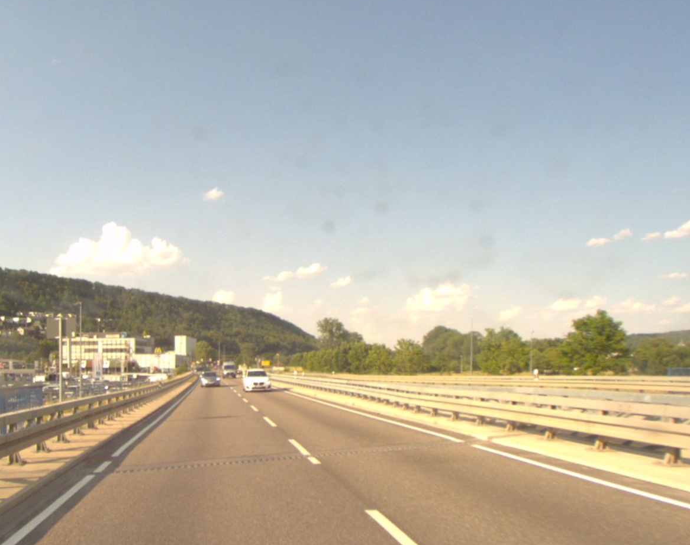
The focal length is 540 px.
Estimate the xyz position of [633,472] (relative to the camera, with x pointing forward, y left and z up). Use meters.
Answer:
(9.25, -4.32, -3.15)

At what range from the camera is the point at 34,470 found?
744 centimetres

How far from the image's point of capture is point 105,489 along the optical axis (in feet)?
22.2

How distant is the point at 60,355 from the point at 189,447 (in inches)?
230

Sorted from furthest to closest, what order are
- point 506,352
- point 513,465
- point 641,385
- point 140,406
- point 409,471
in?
point 506,352 → point 641,385 → point 140,406 → point 513,465 → point 409,471

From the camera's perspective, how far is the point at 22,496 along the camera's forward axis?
587 cm

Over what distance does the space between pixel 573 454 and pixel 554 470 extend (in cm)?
193

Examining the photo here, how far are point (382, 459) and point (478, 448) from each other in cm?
221

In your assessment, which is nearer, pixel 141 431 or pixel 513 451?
pixel 513 451

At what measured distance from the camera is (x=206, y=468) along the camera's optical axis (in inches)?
374

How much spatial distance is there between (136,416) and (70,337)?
4.79 meters

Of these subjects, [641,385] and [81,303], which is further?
[81,303]

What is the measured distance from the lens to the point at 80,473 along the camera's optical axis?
7796mm

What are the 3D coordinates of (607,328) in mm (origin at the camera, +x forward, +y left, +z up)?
(52442, -21275, -5220)

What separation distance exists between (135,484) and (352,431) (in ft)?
31.5

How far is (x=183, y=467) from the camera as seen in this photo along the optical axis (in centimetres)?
857

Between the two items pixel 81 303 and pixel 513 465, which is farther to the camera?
pixel 81 303

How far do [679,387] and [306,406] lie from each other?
49.0 ft

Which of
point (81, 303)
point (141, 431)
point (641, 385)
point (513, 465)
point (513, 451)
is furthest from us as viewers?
point (81, 303)

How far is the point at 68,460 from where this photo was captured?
28.0 ft

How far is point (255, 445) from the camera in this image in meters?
12.9

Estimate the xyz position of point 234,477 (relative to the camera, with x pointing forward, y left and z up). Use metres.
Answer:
(8.84, 1.89, -3.52)

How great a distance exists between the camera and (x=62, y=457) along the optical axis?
879cm
